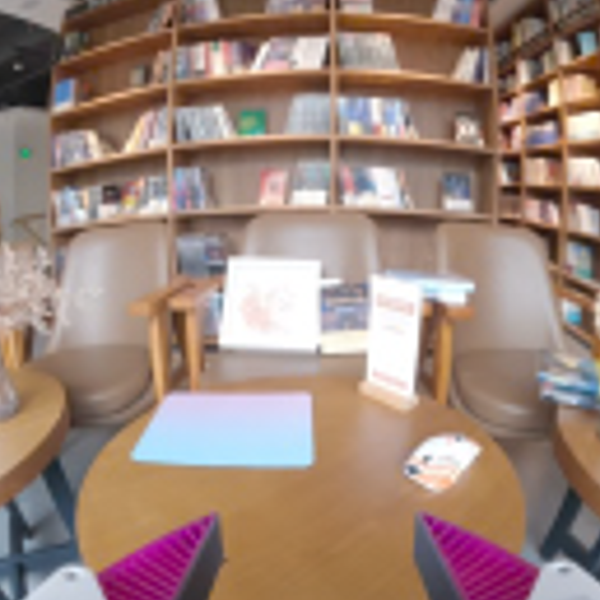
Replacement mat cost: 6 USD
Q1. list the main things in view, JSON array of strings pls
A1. ["bookshelves", "books", "chairs", "round wooden table", "pink and blue mat", "white sign on a wooden base", "white board with a drawing", "dried flowers", "gripper fingers"]

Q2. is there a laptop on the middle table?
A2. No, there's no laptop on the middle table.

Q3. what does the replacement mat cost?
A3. The replacement mat costs 6 USD.

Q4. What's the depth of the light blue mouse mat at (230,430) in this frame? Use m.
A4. About 0.59 m

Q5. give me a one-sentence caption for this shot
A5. A gripper reaches toward a round wooden table in a reading area lined with bookshelves.

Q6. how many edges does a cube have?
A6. 12 edges

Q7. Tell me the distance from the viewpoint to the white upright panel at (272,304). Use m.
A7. About 1.22 m

